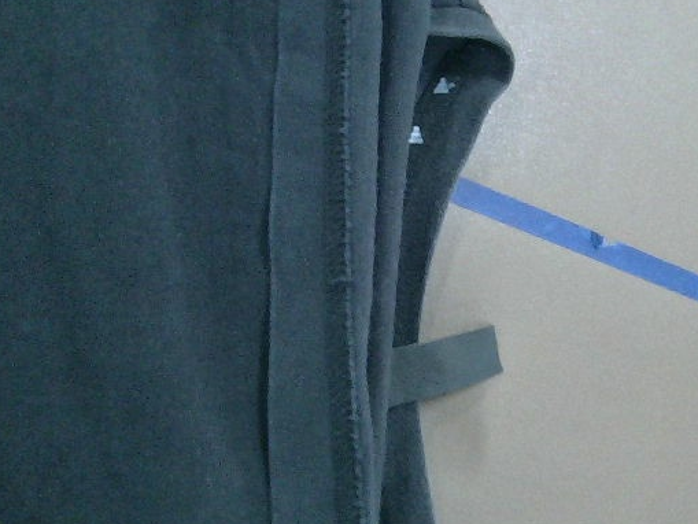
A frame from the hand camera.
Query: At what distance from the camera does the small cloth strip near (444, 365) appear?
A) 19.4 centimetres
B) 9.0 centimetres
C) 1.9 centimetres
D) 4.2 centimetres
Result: A
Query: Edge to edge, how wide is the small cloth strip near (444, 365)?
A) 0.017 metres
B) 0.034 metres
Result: A
